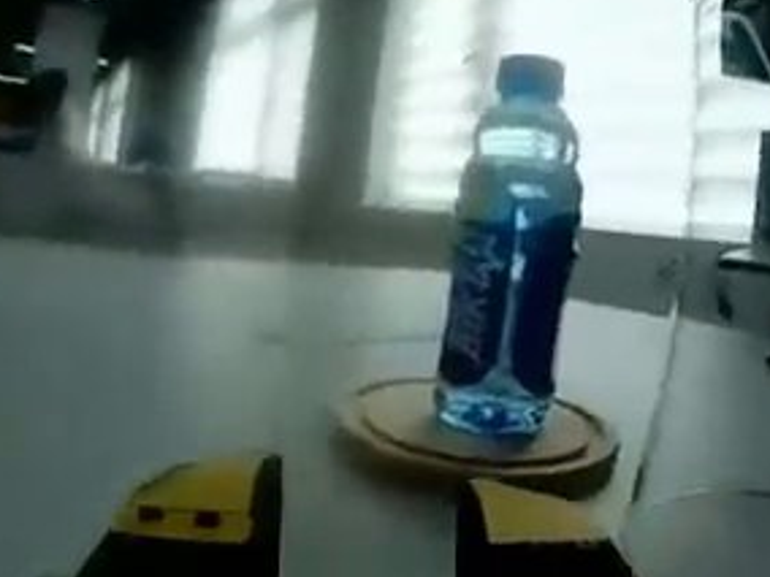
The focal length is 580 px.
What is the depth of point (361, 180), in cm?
253.3
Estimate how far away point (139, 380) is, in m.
0.34
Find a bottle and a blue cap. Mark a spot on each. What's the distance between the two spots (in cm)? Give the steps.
Bottle: at (519, 201), depth ≈ 28.7 cm
Blue cap: at (524, 77), depth ≈ 30.1 cm
Difference in the image plane ≈ 6.9 cm
Depth difference = 30.1 - 28.7 = 1.4 cm
Distance = sqrt(difference in the image plane^2 + depth difference^2) = sqrt(6.9^2 + 1.4^2) = 7.0 cm
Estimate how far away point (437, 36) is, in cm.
224.8
